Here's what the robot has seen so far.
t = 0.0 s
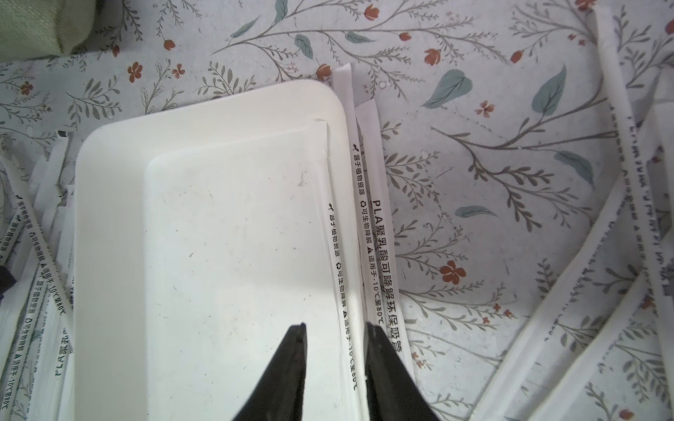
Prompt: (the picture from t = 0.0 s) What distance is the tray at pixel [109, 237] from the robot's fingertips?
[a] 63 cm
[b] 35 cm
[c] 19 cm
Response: c

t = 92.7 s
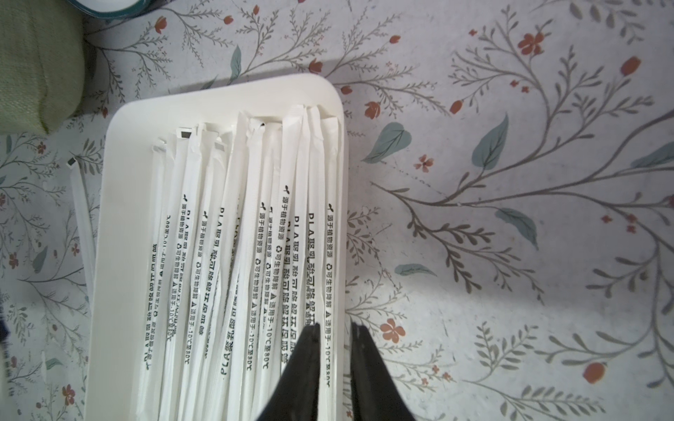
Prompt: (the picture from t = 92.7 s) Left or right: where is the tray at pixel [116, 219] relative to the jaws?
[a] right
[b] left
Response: b

